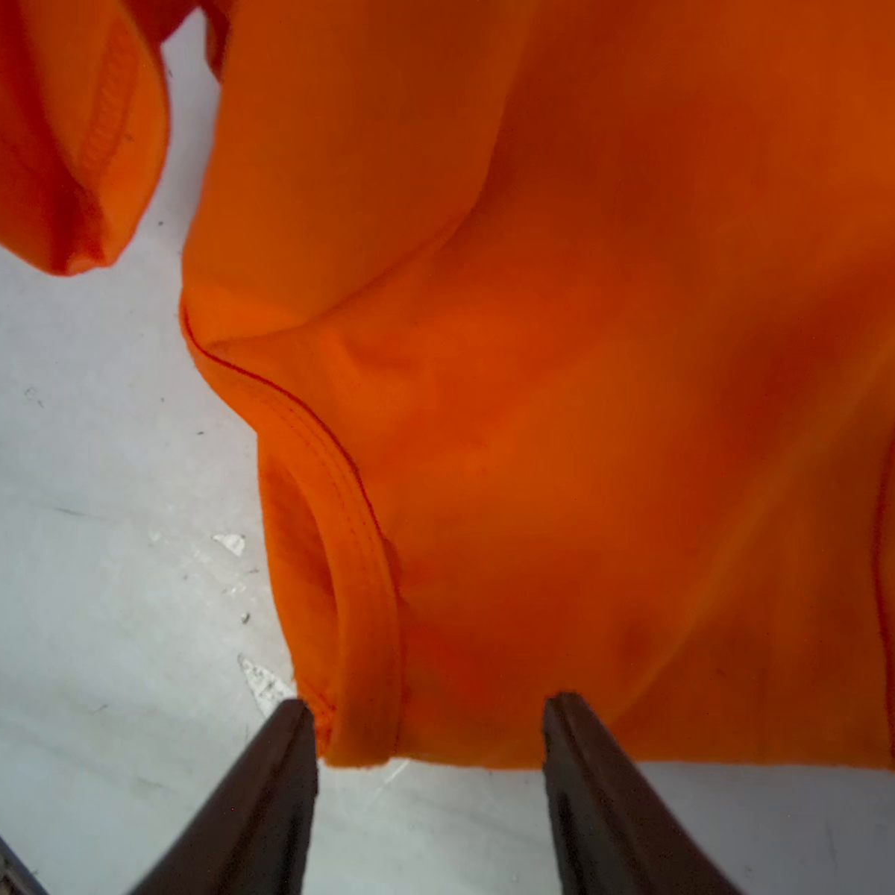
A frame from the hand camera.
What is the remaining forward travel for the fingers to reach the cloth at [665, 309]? 6.8 centimetres.
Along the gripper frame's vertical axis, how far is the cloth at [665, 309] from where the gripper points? Up by 5.7 centimetres.
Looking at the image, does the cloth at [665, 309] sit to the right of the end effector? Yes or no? Yes.
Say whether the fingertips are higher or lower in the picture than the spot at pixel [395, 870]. Higher.
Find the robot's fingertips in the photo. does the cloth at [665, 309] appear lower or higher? Higher.
